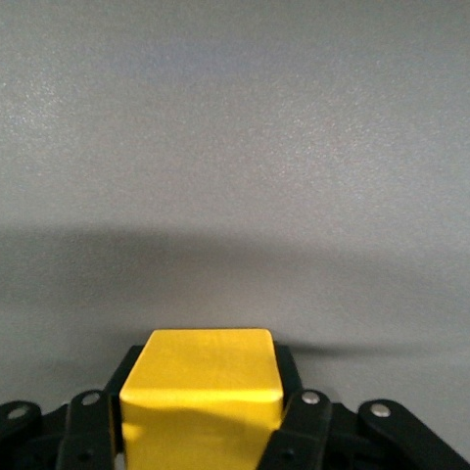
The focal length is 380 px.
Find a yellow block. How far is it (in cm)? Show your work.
Pixel: (201, 394)
Edges: (120, 399), (282, 399)
Span in pixels = 282 - 120 = 162 px
True span: about 4.8 cm
Depth = focal length * true span / span in pixels = 380 * 4.8 / 162 = 11.3 cm
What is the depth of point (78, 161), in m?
0.145
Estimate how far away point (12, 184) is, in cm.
14.5
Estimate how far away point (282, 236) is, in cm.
14.9
